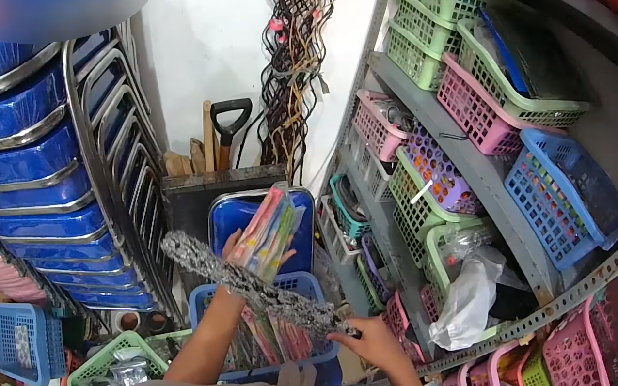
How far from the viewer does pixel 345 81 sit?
1.102m

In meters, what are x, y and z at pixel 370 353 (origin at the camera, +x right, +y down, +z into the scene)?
(0.103, 0.256, 0.422)

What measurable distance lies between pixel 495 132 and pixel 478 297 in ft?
1.238

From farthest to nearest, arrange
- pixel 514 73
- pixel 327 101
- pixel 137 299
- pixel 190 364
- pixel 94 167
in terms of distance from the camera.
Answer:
pixel 327 101, pixel 137 299, pixel 514 73, pixel 94 167, pixel 190 364

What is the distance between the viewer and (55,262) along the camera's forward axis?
1.861ft

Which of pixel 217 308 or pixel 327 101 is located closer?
pixel 217 308

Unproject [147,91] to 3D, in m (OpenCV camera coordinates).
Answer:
(-0.568, -0.365, 0.897)

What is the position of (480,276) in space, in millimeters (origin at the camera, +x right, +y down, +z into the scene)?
(382, 182, 557)

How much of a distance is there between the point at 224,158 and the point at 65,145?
2.200 feet

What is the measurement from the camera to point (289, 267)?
1.008 m

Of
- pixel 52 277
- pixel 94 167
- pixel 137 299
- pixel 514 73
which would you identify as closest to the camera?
pixel 94 167

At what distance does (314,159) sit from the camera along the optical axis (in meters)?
1.366

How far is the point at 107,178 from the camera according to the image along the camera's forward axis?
479mm

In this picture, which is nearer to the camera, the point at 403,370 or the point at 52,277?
the point at 403,370

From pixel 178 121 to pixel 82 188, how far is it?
709 mm

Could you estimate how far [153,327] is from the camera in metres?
1.074

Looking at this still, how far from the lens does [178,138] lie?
111.3 centimetres

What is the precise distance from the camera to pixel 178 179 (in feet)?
3.311

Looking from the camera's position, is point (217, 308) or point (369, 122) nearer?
point (217, 308)

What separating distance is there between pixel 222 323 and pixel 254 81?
32.35 inches

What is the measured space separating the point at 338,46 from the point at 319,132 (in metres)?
0.411

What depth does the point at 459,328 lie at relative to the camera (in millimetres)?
507

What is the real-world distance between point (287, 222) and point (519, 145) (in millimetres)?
625
